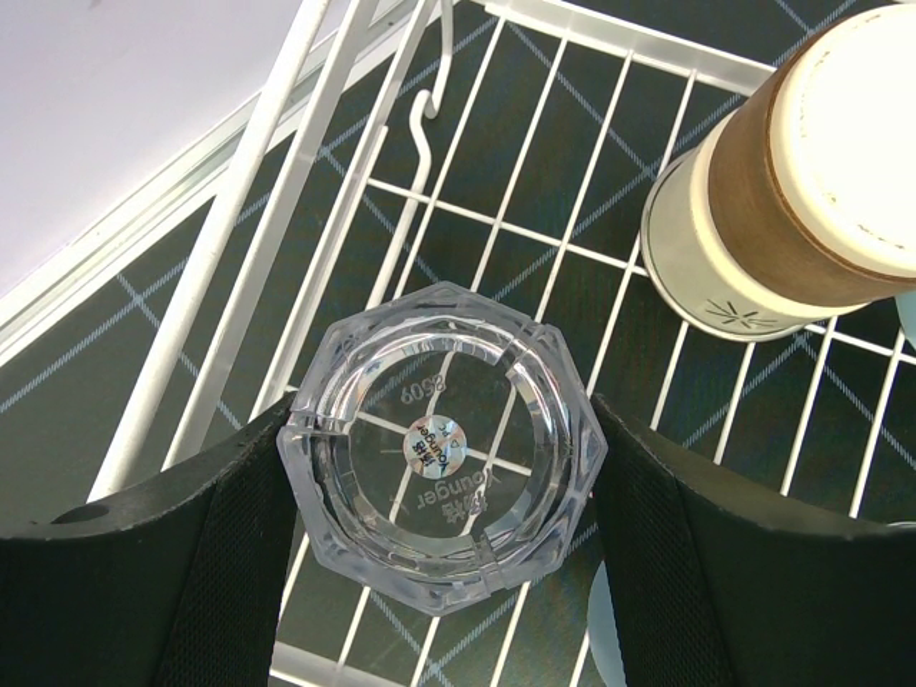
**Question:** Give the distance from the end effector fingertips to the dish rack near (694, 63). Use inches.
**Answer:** 7 inches

